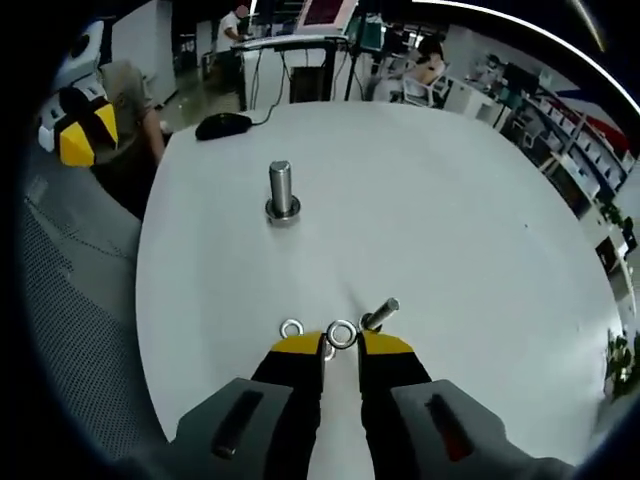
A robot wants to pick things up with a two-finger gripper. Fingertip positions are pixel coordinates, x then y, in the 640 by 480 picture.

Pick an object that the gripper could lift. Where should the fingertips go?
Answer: [[260, 195], [303, 190]]

